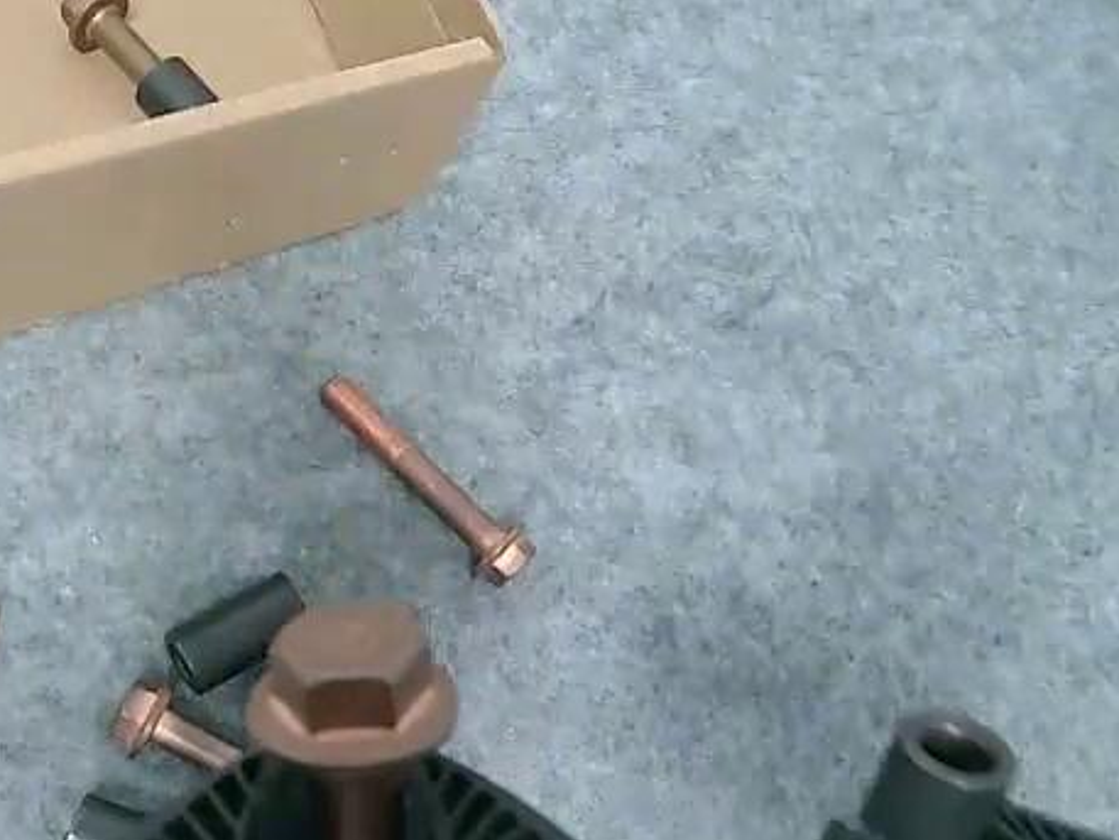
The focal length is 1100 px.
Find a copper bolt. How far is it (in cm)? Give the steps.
Pixel: (503, 549)
Opposite edges: (331, 382), (521, 573)
Size in pixels = sqrt((521 - 331)^2 + (573 - 382)^2) = 269 px
Physical size: about 7.6 cm
Distance = focal length * physical size / size in pixels = 1100 * 7.6 / 269 = 31.1 cm
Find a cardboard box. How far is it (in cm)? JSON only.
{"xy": [18, 199], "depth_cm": 24.1}
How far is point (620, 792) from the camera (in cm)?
31.0
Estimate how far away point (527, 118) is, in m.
0.364
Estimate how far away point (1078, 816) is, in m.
0.354
